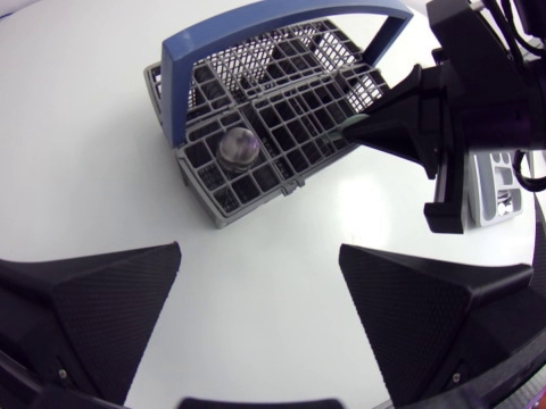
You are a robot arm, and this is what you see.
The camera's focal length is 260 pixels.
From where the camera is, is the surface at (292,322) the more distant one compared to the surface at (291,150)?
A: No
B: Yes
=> B
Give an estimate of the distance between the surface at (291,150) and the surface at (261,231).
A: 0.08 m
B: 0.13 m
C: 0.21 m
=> B
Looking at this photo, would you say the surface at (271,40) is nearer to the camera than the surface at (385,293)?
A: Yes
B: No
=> B
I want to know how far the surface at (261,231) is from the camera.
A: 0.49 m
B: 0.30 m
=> B
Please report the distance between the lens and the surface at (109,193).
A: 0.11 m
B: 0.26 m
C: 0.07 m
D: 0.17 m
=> B
